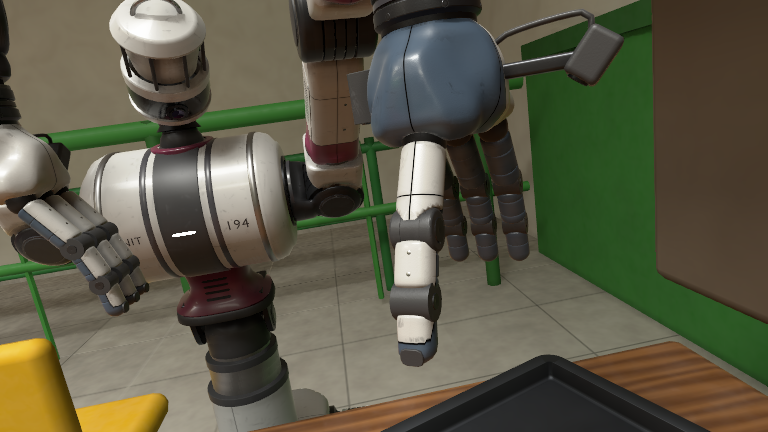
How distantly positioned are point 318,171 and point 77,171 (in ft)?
17.889

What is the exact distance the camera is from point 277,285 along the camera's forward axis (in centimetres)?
384.6

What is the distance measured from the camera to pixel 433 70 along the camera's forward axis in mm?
221

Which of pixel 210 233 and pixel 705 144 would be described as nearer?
pixel 705 144

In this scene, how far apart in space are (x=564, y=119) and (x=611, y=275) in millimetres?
1028

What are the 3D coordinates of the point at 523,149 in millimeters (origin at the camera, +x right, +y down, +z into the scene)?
(1223, -583, 4027)

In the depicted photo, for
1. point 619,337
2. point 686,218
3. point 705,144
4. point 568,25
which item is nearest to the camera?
point 705,144

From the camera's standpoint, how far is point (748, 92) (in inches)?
20.21

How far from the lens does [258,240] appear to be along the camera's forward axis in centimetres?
74.6

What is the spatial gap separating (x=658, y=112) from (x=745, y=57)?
0.483 feet

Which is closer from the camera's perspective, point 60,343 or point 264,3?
point 60,343

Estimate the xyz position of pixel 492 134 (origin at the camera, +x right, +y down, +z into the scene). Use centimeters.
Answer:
(6.6, -4.9, 27.8)

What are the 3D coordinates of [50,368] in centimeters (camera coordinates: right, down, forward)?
(-62.1, 28.4, 85.6)

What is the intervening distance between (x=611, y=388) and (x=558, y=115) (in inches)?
109.10

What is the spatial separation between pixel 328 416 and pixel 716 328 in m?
2.081

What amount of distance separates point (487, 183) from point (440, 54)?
12.2 centimetres

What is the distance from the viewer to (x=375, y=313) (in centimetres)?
302.3

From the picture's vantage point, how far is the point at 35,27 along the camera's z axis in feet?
15.576

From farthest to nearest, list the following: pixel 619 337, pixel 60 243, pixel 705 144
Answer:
pixel 619 337, pixel 705 144, pixel 60 243

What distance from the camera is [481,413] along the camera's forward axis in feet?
1.973

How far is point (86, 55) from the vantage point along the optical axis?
4862 mm

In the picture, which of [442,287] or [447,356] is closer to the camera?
[447,356]

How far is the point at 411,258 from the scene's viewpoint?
21.6 cm
